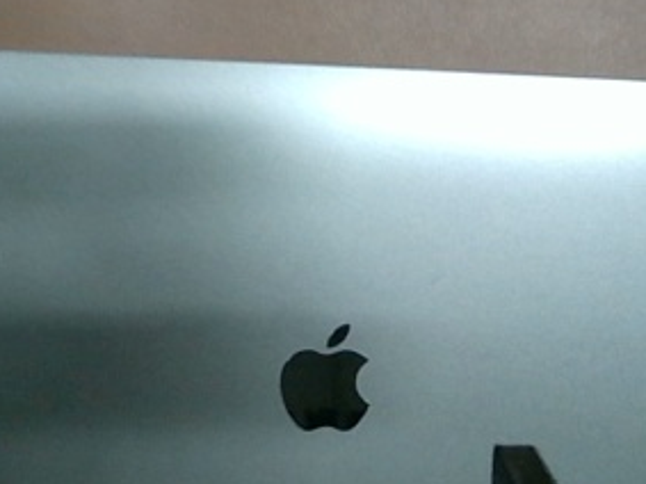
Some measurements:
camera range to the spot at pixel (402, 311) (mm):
311
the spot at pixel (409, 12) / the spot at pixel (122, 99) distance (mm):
101
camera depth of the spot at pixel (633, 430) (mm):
327
